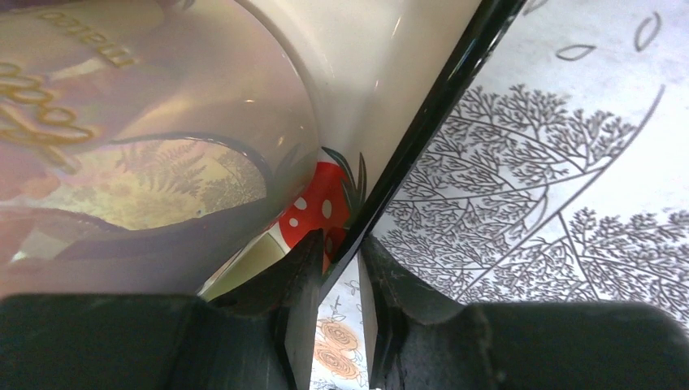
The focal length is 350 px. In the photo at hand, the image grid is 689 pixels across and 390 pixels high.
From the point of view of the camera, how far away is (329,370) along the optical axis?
0.267m

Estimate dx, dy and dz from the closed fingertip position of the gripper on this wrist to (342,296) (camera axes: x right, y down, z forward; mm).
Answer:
(0, 35, 43)

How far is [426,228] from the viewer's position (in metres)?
0.132

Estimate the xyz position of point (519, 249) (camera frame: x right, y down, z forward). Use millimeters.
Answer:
(58, 17, 117)

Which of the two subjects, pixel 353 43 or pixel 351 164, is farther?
pixel 351 164

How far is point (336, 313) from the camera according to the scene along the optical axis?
206mm

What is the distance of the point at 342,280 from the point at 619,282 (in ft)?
0.382

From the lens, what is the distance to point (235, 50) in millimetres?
101

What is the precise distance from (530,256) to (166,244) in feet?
0.359

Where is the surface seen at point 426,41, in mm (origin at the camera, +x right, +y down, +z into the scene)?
(21, -41, 91)

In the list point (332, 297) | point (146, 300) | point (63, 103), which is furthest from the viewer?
point (332, 297)

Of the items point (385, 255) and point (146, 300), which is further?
point (385, 255)

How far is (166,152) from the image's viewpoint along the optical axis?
79mm

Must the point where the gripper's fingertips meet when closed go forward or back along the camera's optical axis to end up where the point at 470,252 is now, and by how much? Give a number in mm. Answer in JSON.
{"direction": "back", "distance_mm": 22}

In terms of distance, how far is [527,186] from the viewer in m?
0.102

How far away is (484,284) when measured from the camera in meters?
0.134

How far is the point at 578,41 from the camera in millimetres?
76

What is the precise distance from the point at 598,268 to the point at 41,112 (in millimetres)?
147

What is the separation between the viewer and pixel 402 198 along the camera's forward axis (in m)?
0.128

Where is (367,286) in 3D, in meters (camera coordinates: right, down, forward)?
(0.007, 0.029, 0.115)

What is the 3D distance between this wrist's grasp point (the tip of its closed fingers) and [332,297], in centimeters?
6.1

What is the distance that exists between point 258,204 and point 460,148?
0.204 feet

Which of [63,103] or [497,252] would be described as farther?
[497,252]

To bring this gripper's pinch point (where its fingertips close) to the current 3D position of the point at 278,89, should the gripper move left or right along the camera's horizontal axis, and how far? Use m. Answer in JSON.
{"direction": "left", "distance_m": 0.019}

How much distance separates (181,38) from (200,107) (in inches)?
0.82

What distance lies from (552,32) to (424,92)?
33mm

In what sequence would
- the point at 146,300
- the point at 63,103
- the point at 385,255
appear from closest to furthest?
the point at 146,300, the point at 63,103, the point at 385,255
